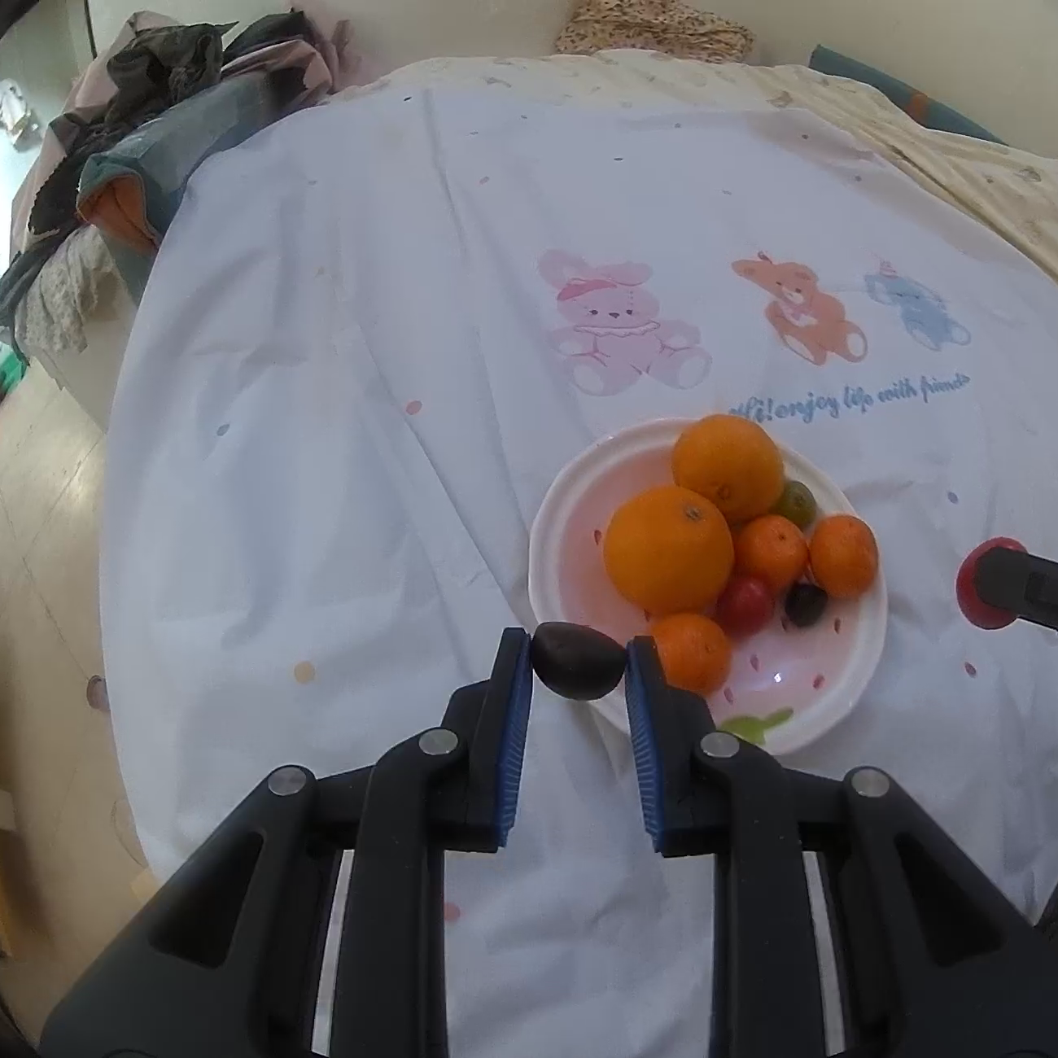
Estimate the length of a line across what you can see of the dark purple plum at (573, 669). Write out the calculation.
True size ≈ 1.8 cm
Edges: (567, 698), (584, 625)
Apparent size = √((584 - 567)² + (698 - 625)²) = 75 px
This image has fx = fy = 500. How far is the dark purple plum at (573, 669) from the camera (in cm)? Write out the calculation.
Distance = focal length · true size / apparent size = 500 · 1.8 / 75 = 12.0 cm
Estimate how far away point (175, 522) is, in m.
0.224
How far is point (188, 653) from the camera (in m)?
0.191
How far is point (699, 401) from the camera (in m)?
0.320
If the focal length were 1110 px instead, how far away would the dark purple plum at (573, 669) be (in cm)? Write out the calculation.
Distance = focal length · true size / apparent size = 1110 · 1.8 / 75 = 26.6 cm
